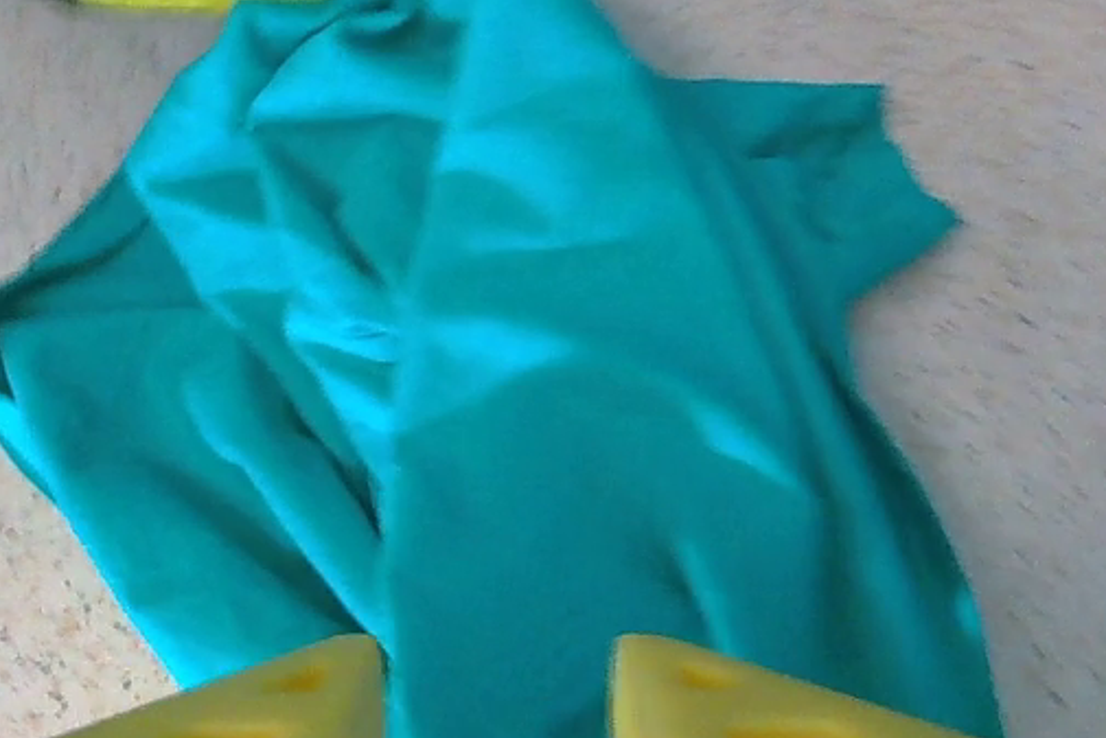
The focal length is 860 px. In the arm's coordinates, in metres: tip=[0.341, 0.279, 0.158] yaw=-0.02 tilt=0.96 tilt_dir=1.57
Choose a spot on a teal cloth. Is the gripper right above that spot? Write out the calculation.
Teal cloth: at (434, 344)
Going straight down, the gripper lands at: (512, 735)
Gap right in the picture ≈ -0.015 m
Gap up in the picture ≈ 0.081 m
Picture right, in the arm's axes = (cos(yaw), sin(yaw)) = (cos(-0.02), sin(-0.02)) = (1.000, -0.020)
Picture up, in the arm's axes = (-sin(yaw), cos(yaw)) = (0.020, 1.000)
Move = gap right · picture right + gap up · picture up = -0.015 · (1.000, -0.020) + 0.081 · (0.020, 1.000) = (-0.013, 0.081) m
Goal = tip + move = (0.341, 0.279) + (-0.013, 0.081) = (0.328, 0.360) m
Distance to move = √((-0.013)² + 0.081²) = 0.082 m
Lined up (within 0.02 m)? 0.082 ≥ 0.02, so no
